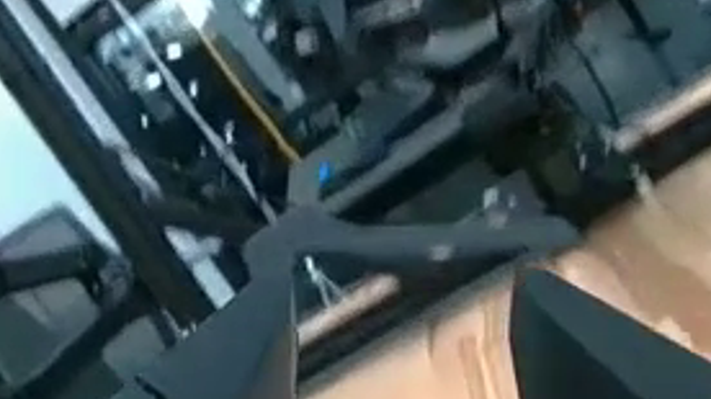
From the camera, how far is the spot at (390,281)? Answer in mm. Format: JSON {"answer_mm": 911}
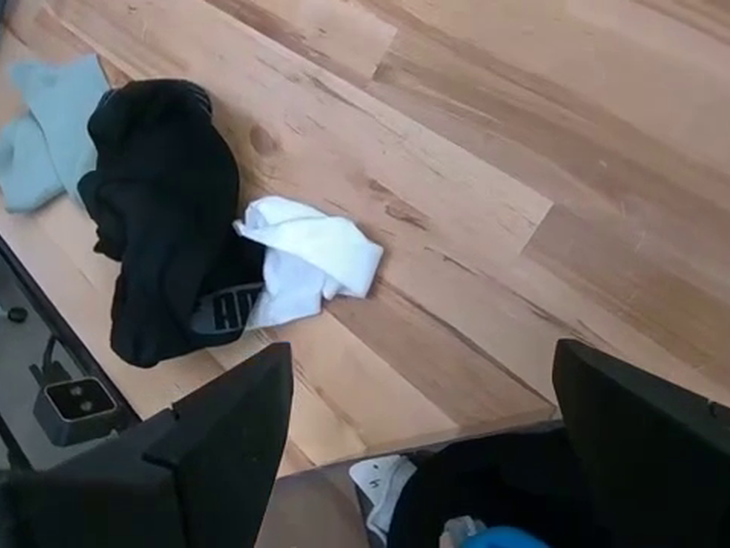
From the camera, how far is the spot at (131,384)? Answer in mm. Format: JSON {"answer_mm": 429}
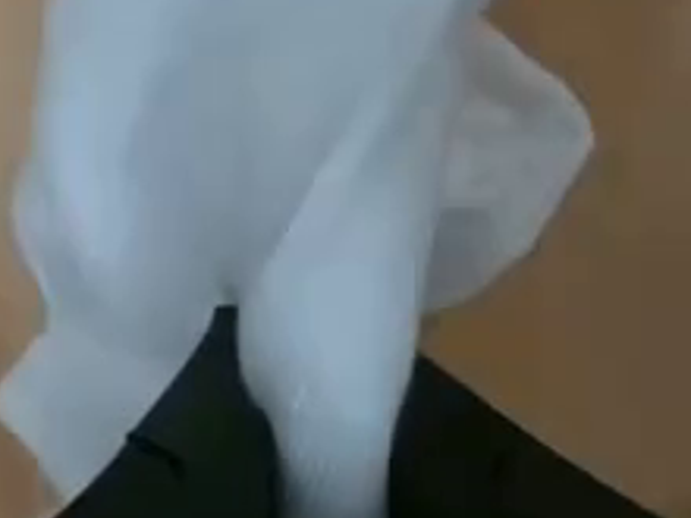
From the camera, how far is the spot at (180,331)? Answer in mm. Format: JSON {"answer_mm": 135}
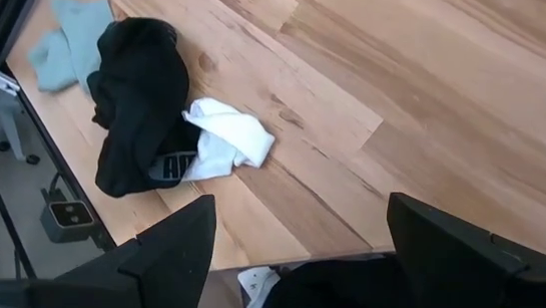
From the camera, how far is the spot at (105,0)? Answer in mm. Format: JSON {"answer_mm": 484}
